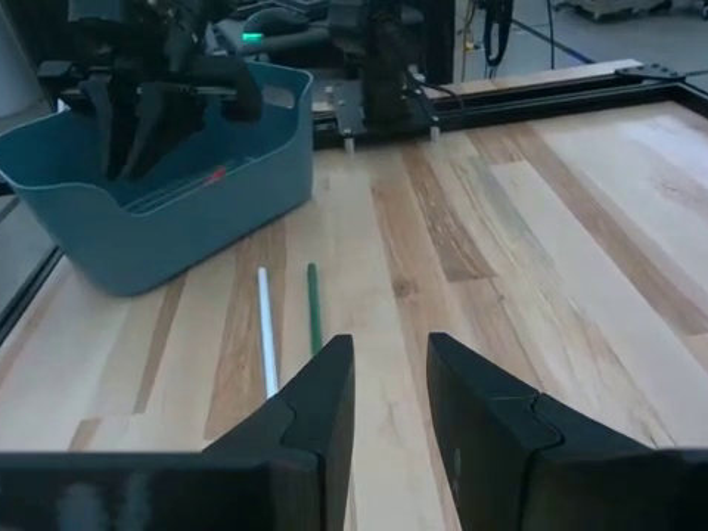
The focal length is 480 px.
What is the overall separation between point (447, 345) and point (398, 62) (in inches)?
20.84

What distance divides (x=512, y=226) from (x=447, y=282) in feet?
0.326

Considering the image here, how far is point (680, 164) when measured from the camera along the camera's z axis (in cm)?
49.3

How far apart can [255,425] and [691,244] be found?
0.437 m

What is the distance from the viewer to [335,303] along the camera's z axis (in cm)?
37.9

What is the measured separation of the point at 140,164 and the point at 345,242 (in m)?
0.186

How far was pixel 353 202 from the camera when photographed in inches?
19.75

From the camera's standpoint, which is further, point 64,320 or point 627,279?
point 64,320

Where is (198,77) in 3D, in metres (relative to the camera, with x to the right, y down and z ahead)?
(-0.123, -0.149, 0.375)

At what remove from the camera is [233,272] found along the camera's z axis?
1.396 feet

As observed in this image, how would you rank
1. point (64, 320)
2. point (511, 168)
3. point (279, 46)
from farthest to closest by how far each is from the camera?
point (279, 46) → point (511, 168) → point (64, 320)

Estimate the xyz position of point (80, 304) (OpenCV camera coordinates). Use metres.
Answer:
(-0.239, 0.034, 0.411)

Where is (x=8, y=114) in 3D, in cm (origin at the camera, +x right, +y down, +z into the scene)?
(-243.8, -106.5, 330.1)

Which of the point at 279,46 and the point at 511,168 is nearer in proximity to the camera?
the point at 511,168

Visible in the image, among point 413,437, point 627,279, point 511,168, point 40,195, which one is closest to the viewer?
point 413,437

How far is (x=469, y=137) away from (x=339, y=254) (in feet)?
0.893

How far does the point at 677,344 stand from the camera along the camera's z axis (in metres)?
0.312

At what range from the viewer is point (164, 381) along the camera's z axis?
0.332 metres

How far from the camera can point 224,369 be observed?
1.100 ft

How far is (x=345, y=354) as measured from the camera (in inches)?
3.67

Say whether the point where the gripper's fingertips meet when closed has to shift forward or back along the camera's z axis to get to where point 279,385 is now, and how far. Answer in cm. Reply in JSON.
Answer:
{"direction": "forward", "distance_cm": 21.1}

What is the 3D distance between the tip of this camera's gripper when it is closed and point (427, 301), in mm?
265

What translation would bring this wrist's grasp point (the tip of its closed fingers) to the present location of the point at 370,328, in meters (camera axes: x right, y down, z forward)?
(0.004, 0.027, 0.244)

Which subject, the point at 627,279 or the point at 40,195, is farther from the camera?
the point at 627,279

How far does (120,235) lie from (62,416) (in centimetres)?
13.5

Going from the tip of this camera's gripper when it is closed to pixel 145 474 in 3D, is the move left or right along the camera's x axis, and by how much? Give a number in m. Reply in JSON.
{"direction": "left", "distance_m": 0.024}

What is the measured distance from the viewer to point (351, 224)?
1.535 feet
